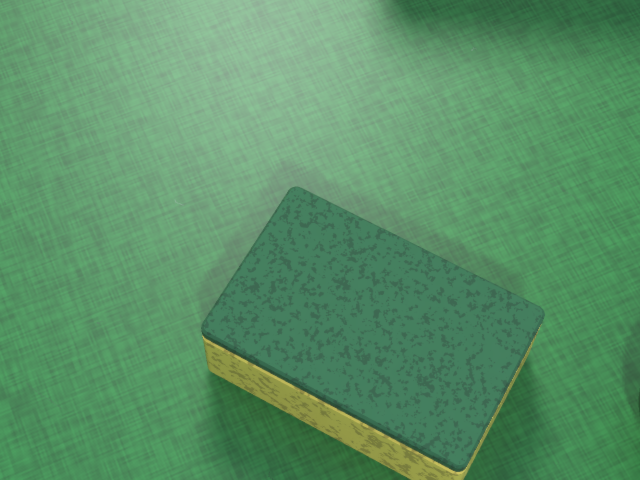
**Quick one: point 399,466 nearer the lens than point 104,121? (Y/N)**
Y

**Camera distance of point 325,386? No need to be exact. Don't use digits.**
four hundred sixty-four millimetres

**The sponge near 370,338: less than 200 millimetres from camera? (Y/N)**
N

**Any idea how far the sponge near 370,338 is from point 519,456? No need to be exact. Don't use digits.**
seventy-seven millimetres

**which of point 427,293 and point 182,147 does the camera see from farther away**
point 182,147

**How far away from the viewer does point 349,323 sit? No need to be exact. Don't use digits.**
four hundred seventy-five millimetres

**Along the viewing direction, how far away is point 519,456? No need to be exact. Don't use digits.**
four hundred ninety-six millimetres

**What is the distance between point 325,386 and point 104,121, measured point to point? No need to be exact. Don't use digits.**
one hundred sixty-eight millimetres

